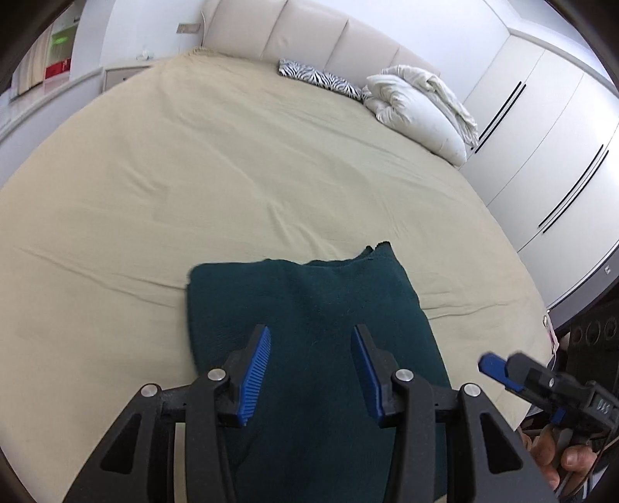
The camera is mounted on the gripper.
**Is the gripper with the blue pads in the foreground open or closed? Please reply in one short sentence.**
The gripper is open.

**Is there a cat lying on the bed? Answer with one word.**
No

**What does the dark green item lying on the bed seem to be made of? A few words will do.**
Soft fabric

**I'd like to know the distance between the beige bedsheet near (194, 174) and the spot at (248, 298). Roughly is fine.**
8 in

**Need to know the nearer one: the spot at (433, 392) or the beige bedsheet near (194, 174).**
the spot at (433, 392)

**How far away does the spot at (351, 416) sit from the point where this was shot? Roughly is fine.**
6 in

